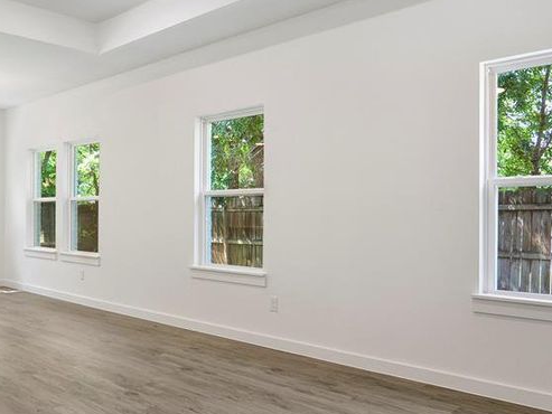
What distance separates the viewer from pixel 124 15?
511 cm

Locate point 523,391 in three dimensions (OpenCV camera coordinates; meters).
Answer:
(1.47, 1.11, 3.48)

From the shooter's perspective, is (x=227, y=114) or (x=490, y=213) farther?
(x=227, y=114)

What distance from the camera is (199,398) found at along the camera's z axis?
3.35 metres

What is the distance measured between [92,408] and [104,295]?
342 cm

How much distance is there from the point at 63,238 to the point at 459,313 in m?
5.22

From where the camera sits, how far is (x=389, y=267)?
4060 mm

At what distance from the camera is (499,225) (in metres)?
3.76

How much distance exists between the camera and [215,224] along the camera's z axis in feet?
17.7

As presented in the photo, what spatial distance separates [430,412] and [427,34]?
2.47m

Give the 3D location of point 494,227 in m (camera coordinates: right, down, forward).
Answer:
(1.39, 0.14, 3.74)

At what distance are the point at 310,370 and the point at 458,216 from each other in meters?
1.50

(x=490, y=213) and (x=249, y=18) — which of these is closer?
(x=490, y=213)

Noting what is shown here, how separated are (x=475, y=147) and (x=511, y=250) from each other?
697 millimetres

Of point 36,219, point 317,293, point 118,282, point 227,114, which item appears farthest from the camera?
point 36,219

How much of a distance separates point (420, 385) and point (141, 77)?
4219 millimetres

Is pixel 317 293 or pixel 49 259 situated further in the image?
pixel 49 259

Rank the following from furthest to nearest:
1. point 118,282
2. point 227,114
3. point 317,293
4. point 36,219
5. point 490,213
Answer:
1. point 36,219
2. point 118,282
3. point 227,114
4. point 317,293
5. point 490,213

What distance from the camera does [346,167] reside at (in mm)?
4300

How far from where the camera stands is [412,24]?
401cm

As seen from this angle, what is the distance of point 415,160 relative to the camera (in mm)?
3958

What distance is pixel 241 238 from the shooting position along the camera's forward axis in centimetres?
512

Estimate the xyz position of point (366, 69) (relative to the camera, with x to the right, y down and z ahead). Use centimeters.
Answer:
(66, -102, 422)
